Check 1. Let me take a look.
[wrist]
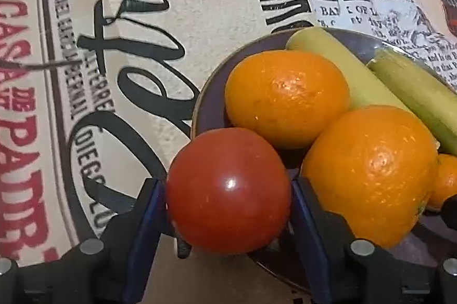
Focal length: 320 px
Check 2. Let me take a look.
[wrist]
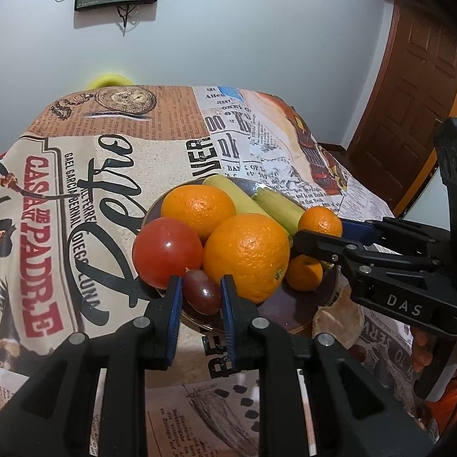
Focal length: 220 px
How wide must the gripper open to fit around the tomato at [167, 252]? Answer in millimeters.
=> 46 mm
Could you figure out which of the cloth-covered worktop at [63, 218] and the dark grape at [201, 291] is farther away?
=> the cloth-covered worktop
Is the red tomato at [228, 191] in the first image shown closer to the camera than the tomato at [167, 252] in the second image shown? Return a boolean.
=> true
